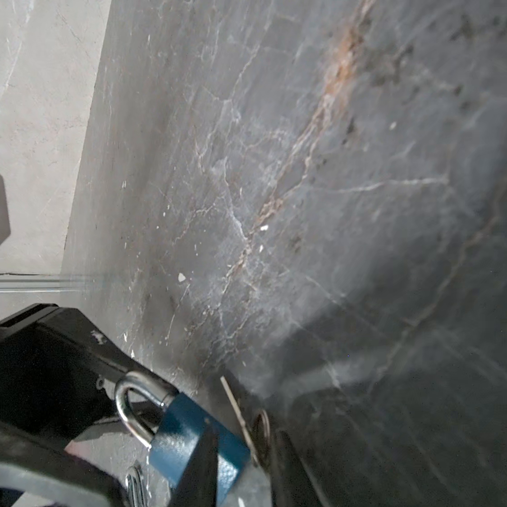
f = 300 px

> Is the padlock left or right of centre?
Left.
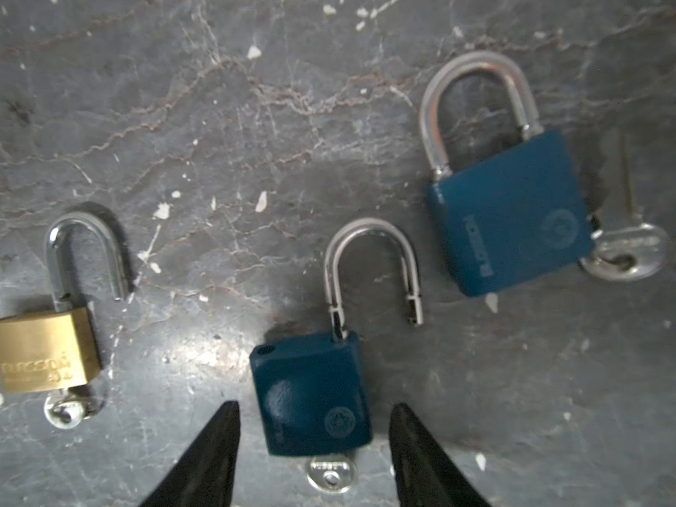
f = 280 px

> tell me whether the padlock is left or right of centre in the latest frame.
Right.
